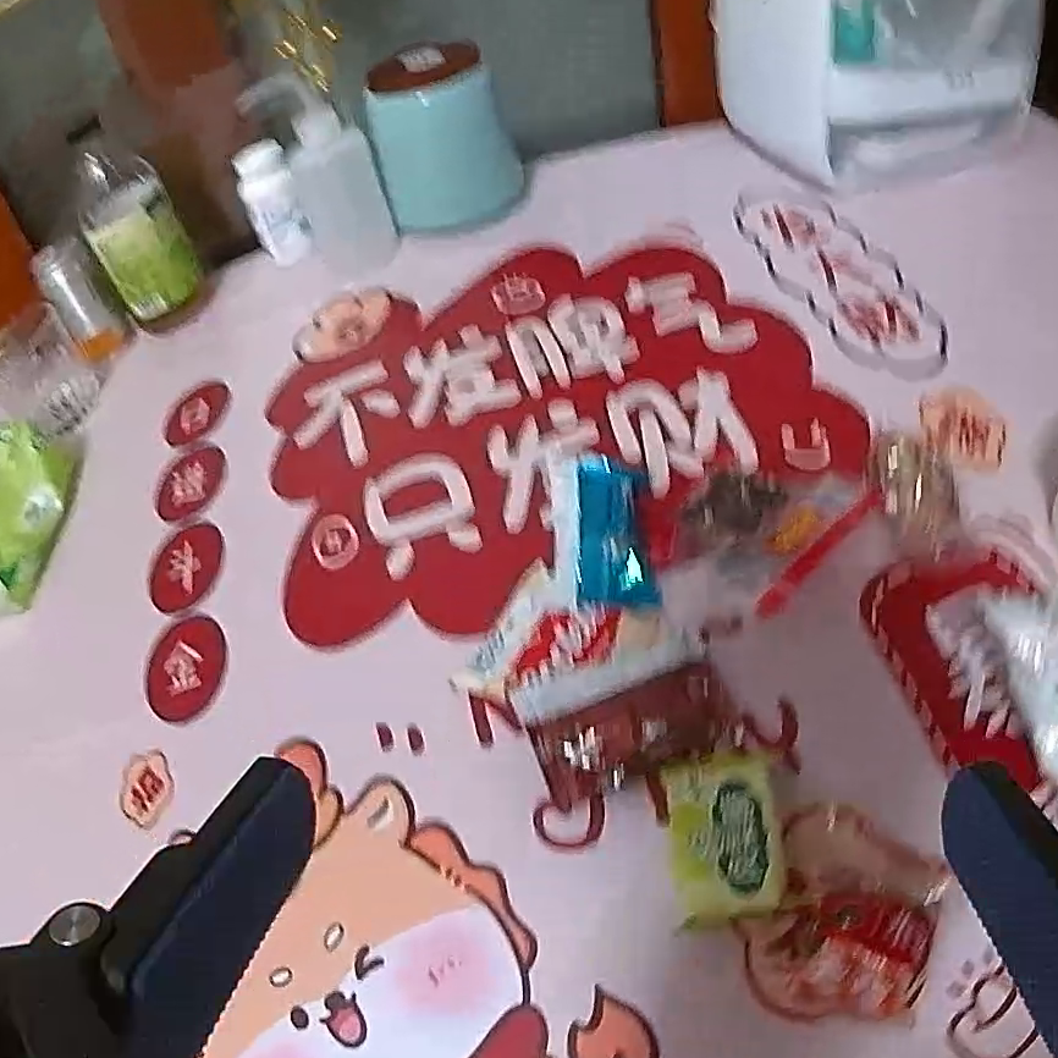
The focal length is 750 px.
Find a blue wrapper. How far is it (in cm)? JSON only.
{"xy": [595, 494], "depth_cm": 34.3}
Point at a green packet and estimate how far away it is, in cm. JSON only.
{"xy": [723, 831], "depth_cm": 26.2}
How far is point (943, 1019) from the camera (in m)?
0.224
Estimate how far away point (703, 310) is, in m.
0.450
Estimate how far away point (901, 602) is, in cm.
32.6
